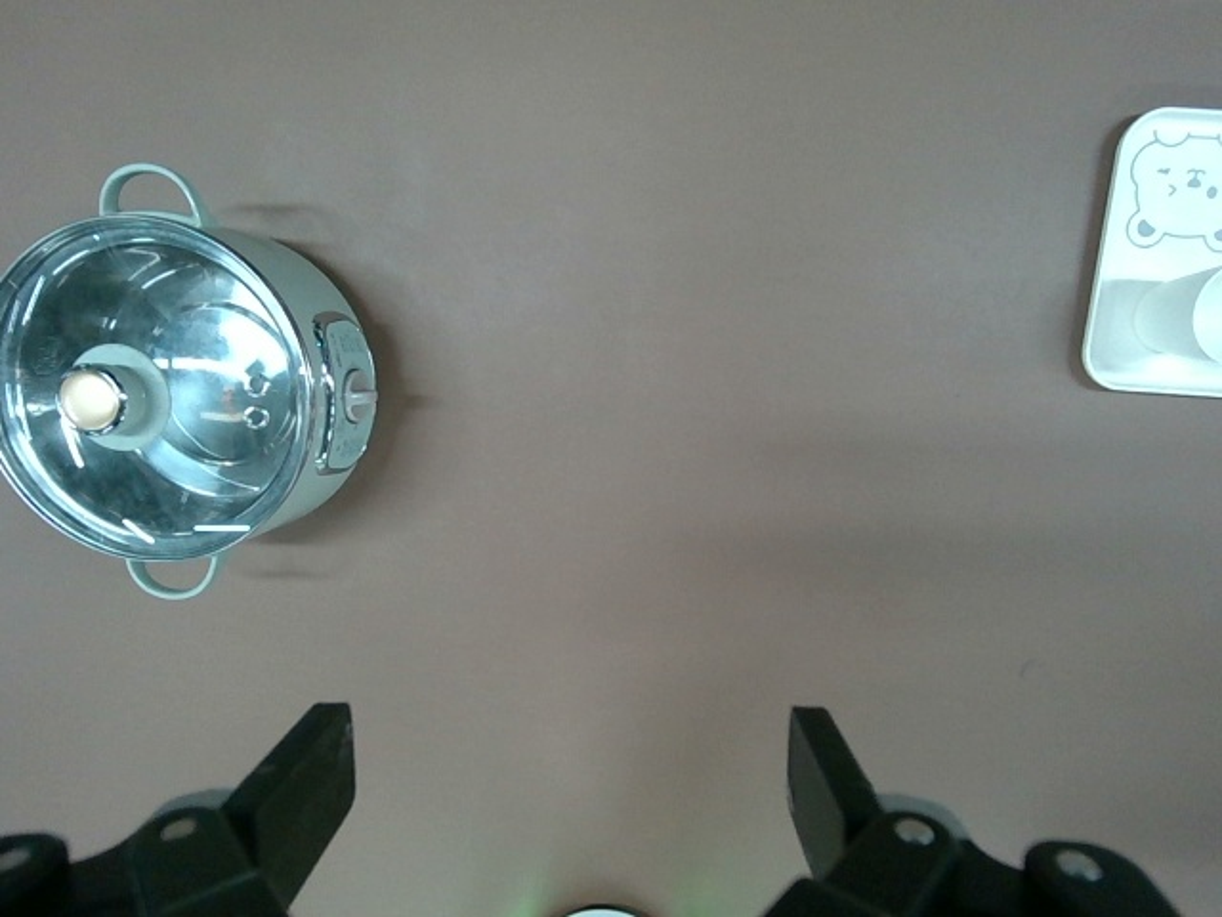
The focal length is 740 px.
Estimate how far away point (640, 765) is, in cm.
69.2
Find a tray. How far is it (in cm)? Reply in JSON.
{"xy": [1158, 249], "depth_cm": 59.8}
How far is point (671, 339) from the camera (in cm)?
62.7
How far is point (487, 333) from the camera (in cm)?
63.2
